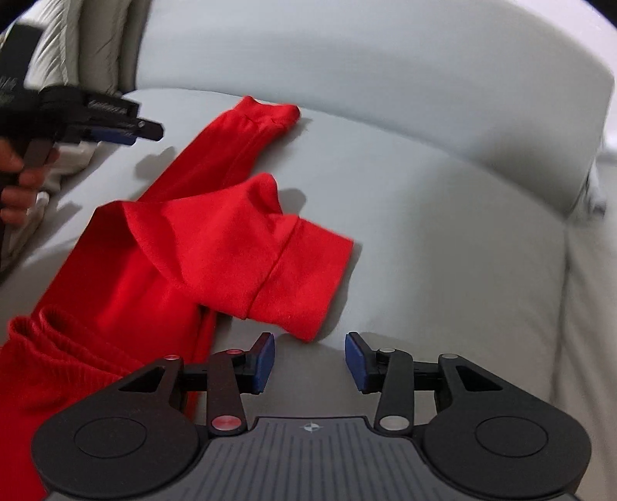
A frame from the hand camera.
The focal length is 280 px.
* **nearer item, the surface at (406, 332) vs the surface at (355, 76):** The surface at (406, 332).
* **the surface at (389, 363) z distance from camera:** 3.5 in.
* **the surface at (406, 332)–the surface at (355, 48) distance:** 16.1 in.
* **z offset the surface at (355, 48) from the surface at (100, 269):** 6.1 in.
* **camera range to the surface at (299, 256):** 8.3 in.
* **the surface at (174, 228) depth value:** 8.1 in.
